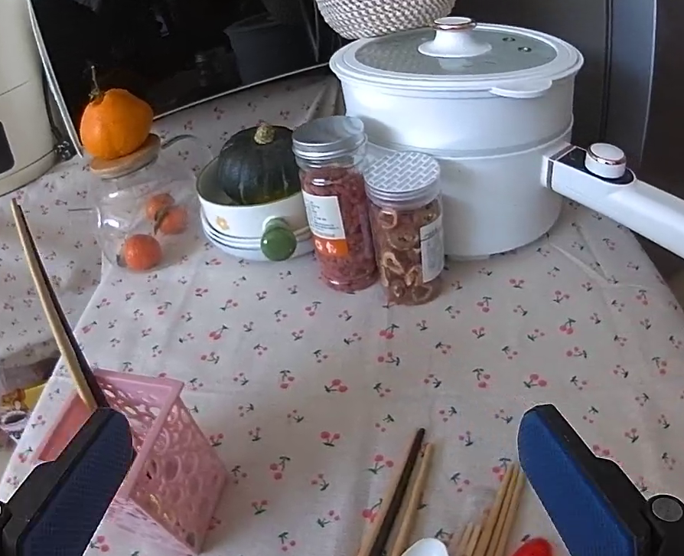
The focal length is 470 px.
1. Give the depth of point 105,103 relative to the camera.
about 402 millimetres
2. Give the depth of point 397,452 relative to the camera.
about 300 millimetres
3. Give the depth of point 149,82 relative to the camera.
about 512 millimetres
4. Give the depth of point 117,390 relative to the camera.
about 261 millimetres
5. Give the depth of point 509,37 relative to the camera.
about 407 millimetres
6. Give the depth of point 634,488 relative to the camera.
about 71 millimetres
